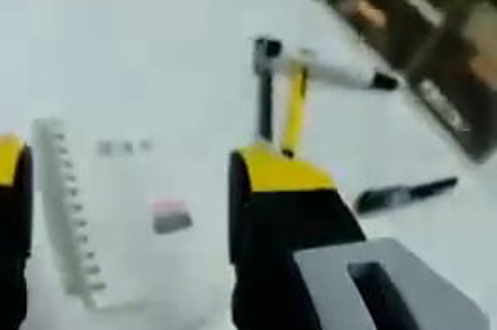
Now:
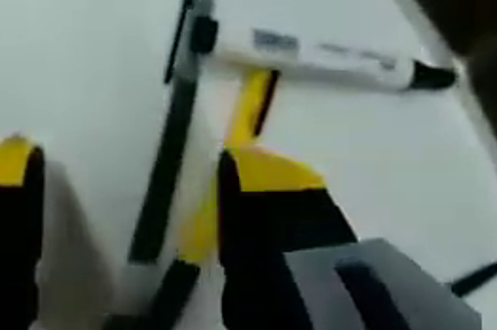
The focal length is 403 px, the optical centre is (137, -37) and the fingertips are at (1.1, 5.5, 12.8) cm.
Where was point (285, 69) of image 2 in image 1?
[311, 68]
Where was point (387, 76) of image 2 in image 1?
[360, 77]
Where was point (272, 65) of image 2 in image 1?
[306, 65]
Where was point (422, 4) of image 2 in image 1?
[374, 47]
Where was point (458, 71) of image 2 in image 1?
[398, 79]
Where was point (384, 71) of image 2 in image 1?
[357, 74]
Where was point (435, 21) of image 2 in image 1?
[382, 55]
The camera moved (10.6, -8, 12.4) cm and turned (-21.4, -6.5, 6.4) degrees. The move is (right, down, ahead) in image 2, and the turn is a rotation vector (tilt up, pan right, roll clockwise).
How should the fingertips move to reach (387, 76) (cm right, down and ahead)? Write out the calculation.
Same point in image 1: (360, 77)
Lens distortion: large, but it has little effect on this depth
Without the rotation = (360, 77) rotated by (21.4, 6.5, -6.4) degrees = (421, -103)
Disparity in y = -103 - 76 = -179 px
Pixels from centre = -103 - (-37) = -66 px
Depth = (focal length * move down - pixels from centre * move ahead) / disparity = (403 * (-8) - (-66) * 12.4) / (-179) = (-3224 - (-818.4)) / (-179) = -2405.6 / (-179) = 13.4 cm
Right of the camera ≈ 10.0 cm
Down from the camera ≈ 4.5 cm
Offset = (right, down, depth) - fingertips = (10.0, 4.5, 13.4) - (1.1, 5.5, 12.8) = (8.9, -1.0, 0.6) cm
Between the fingers? no
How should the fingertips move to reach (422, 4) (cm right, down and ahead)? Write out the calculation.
Same point in image 1: (374, 47)
Lens distortion: too large to triangulate
Depth by eye ≈ 15.6 cm
Right of the camera ≈ 13.5 cm
Down from the camera ≈ 2.0 cm
Offset = (right, down, depth) - fingertips = (13.5, 2.0, 15.6) - (1.1, 5.5, 12.8) = (12.4, -3.5, 2.8) cm
Between the fingers? no
